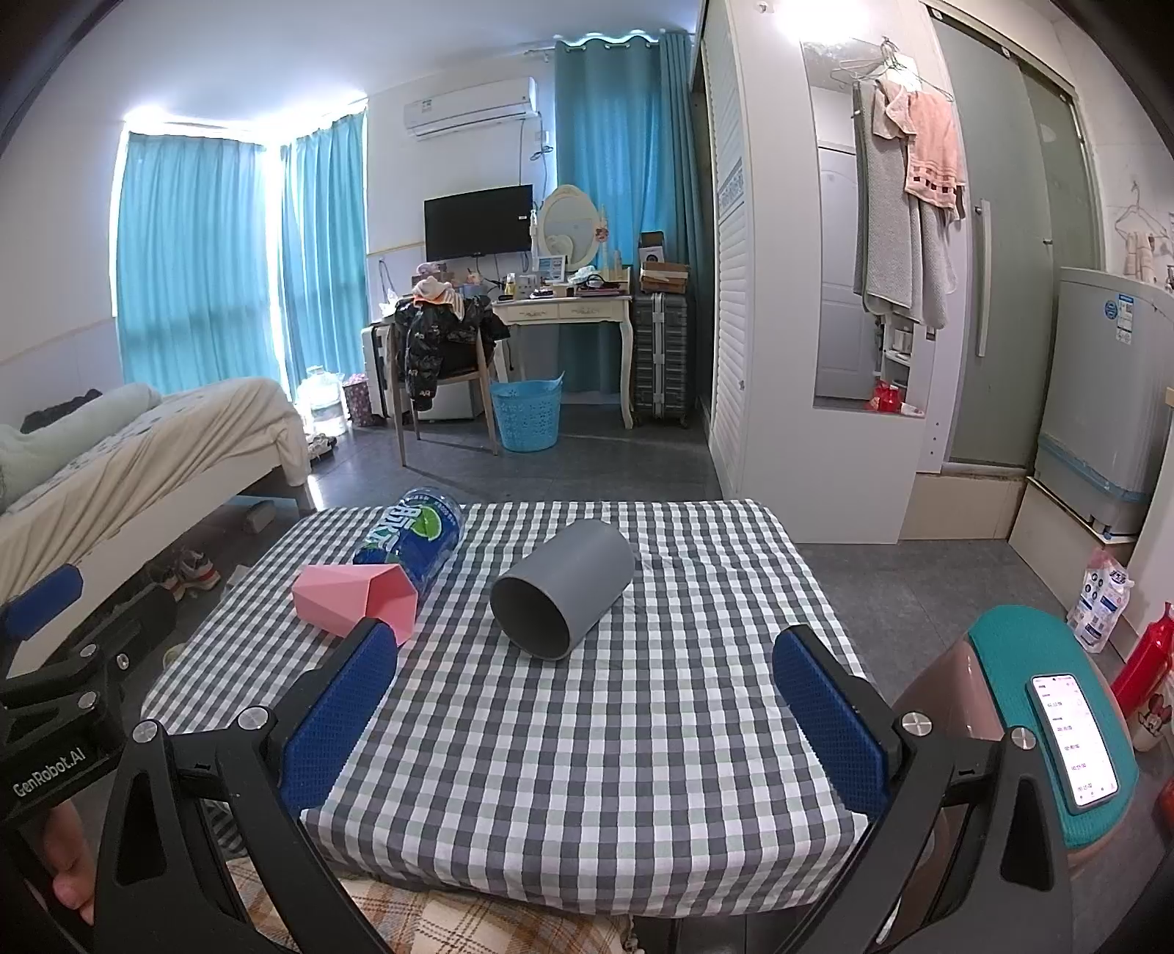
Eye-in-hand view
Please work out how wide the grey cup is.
6.8 centimetres

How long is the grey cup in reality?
11.7 centimetres

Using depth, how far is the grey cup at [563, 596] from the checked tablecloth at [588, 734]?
9.1 centimetres

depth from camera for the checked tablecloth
24.8 centimetres

